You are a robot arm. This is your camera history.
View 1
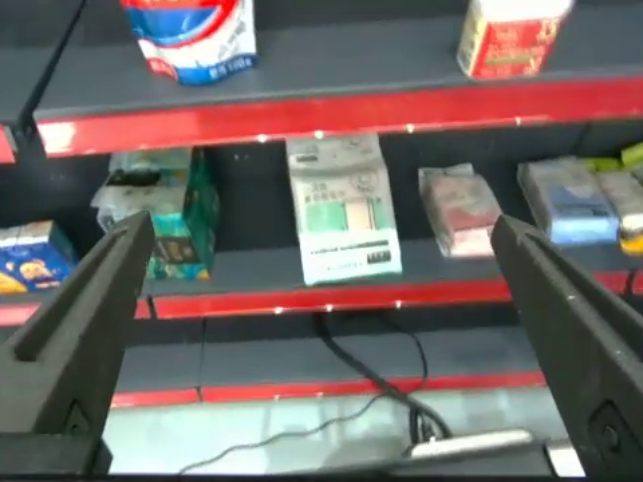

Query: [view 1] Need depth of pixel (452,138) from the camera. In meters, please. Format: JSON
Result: {"result_m": 0.895}
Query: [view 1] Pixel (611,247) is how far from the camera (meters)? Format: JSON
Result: {"result_m": 0.835}
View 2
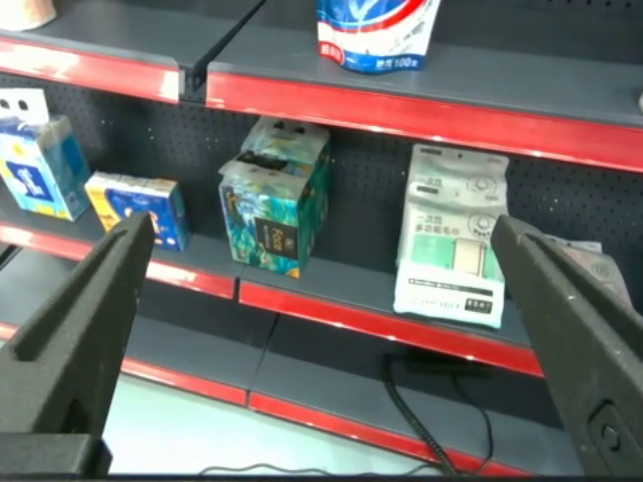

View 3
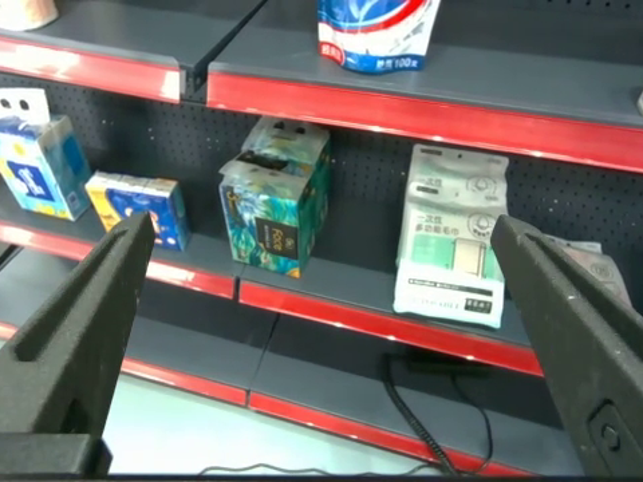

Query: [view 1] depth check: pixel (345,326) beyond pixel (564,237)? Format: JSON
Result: {"result": true}
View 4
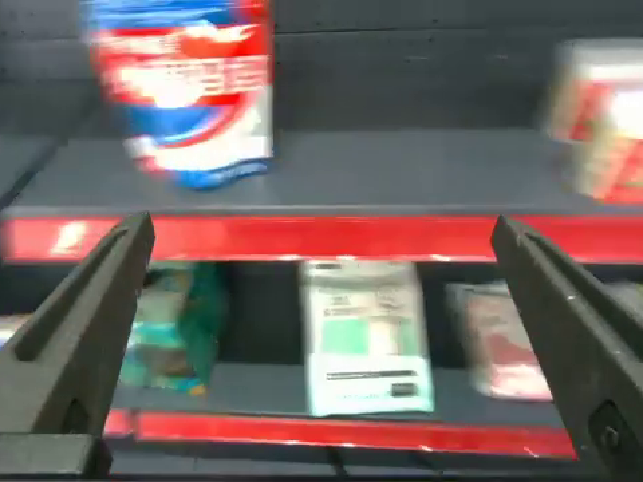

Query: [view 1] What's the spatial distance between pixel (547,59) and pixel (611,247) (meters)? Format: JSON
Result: {"result_m": 0.512}
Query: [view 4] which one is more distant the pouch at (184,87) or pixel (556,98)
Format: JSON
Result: {"result": "pixel (556,98)"}
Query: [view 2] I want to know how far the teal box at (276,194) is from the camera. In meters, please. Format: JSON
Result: {"result_m": 0.653}
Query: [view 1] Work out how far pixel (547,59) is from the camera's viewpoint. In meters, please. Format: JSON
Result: {"result_m": 0.469}
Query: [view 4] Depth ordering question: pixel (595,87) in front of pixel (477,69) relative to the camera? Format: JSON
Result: {"result": true}
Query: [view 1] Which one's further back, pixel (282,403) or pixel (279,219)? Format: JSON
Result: {"result": "pixel (282,403)"}
